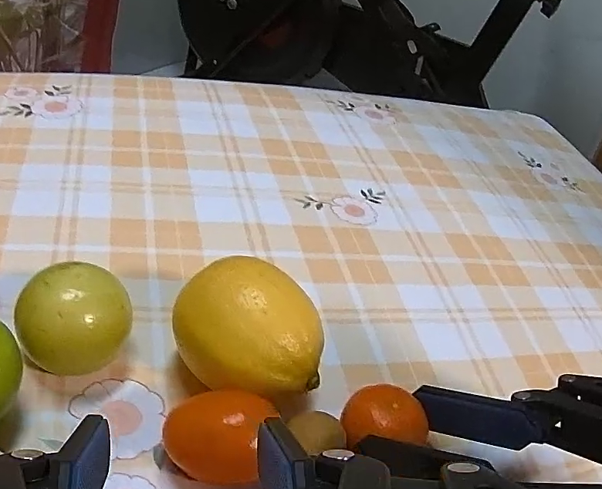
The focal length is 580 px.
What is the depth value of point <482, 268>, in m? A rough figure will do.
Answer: 0.35 meters.
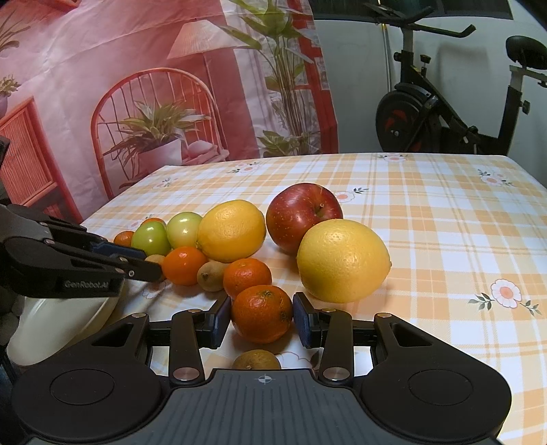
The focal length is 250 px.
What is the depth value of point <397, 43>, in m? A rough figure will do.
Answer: 1.06 meters.
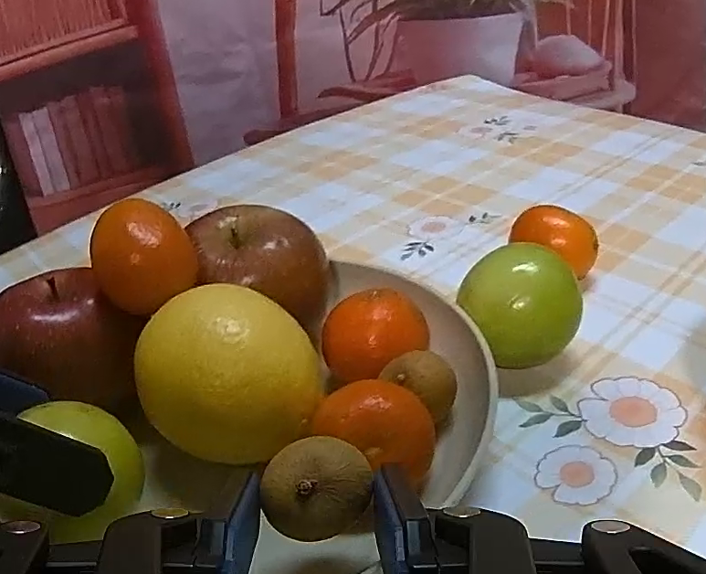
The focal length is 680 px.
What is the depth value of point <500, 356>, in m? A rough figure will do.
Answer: 0.24 meters.
